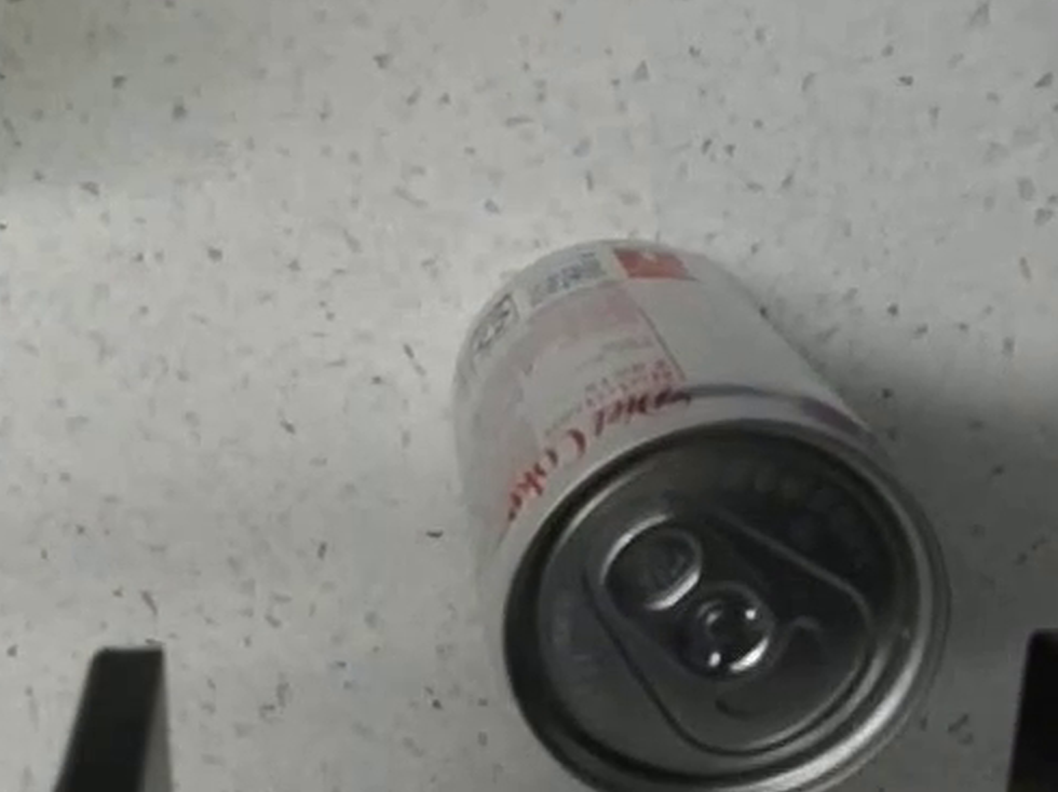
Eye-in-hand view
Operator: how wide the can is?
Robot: Looks like 1.9 in.
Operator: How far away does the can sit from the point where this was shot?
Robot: Its depth is about 7.2 in.
